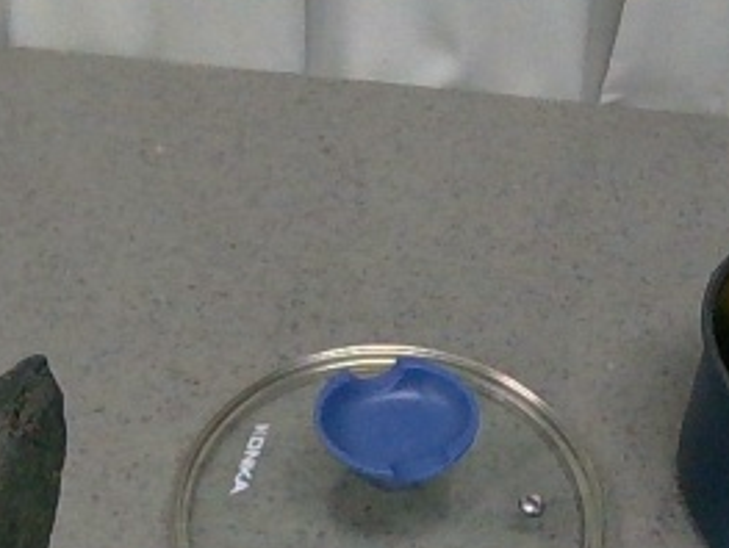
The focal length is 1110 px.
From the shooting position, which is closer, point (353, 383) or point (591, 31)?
point (353, 383)

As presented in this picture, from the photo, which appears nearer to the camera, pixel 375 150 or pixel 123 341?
pixel 123 341

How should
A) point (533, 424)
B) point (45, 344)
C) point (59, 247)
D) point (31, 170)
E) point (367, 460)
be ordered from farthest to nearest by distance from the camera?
point (31, 170)
point (59, 247)
point (45, 344)
point (533, 424)
point (367, 460)

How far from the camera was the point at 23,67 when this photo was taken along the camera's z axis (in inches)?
28.95

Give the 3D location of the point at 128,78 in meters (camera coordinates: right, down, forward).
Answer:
(-0.155, -0.129, 0.729)

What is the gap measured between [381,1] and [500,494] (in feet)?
1.212

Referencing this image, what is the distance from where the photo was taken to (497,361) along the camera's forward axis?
52.7cm

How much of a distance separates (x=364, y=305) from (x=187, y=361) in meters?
0.093

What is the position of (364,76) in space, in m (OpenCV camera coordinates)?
(0.001, -0.134, 0.744)

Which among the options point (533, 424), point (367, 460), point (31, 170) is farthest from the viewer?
point (31, 170)

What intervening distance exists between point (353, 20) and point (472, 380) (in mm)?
308

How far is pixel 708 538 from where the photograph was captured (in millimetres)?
437

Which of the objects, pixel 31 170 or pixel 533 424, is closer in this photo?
pixel 533 424

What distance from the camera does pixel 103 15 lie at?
0.739 metres

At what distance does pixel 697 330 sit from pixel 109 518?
0.961ft

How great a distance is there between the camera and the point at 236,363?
1.702ft

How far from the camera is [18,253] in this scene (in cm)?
58.1

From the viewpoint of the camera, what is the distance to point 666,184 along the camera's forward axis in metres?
0.654

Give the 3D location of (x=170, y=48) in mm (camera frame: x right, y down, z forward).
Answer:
(-131, -153, 746)

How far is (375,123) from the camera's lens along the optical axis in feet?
2.283

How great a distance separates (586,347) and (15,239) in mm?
302

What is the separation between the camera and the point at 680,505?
1.508ft

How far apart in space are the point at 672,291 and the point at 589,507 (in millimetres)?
165
